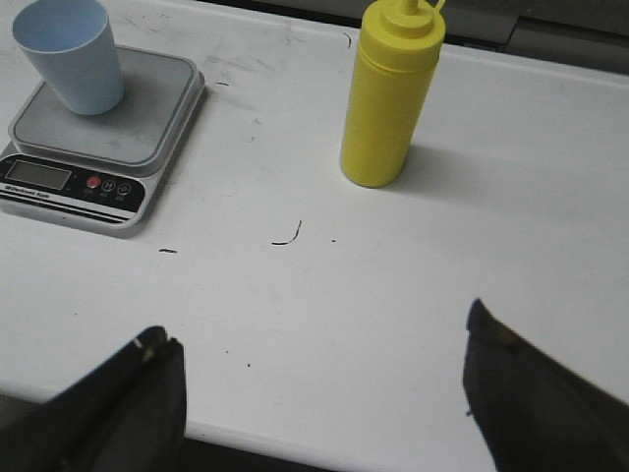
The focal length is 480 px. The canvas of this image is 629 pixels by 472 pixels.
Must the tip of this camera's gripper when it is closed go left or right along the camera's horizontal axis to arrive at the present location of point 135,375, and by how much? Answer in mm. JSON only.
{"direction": "left", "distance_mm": 35}

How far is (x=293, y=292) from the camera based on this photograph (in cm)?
41.4

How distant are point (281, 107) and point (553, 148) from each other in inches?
11.43

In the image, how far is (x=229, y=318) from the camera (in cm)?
39.9

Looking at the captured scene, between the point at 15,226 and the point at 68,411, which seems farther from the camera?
the point at 15,226

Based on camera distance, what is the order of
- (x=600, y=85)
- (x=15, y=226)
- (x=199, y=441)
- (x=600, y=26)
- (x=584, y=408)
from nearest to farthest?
(x=584, y=408) → (x=199, y=441) → (x=15, y=226) → (x=600, y=26) → (x=600, y=85)

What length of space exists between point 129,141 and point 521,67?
44.5cm

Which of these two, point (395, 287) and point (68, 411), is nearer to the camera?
point (68, 411)

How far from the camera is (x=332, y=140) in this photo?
50.4 centimetres

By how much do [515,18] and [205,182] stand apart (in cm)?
39.6

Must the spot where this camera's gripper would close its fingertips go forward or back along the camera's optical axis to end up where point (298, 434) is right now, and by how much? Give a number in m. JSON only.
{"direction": "forward", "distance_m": 0.239}

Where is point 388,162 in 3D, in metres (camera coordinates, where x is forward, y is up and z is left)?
(0.441, 0.056, -0.070)

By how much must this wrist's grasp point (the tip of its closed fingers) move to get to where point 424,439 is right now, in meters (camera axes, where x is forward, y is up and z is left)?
(0.242, -0.126, -0.080)

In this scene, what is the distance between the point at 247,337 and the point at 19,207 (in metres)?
0.232

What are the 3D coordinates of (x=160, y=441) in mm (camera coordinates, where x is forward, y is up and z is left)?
(101, -45, 31)

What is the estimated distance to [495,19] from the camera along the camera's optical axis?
561mm

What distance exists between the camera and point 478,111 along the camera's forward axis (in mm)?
534

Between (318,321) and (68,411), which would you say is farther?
(318,321)

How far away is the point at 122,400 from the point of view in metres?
0.085

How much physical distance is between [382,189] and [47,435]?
0.423 meters

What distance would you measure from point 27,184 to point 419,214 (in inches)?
14.01

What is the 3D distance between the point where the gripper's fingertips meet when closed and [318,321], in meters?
0.290

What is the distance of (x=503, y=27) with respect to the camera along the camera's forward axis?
568mm

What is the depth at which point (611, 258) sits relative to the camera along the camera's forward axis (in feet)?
1.464

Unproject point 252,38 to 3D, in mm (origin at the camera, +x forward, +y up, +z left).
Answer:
(578, 220, 71)

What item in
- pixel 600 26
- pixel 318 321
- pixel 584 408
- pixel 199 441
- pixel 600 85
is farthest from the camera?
pixel 600 85

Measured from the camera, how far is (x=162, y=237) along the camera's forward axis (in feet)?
1.422
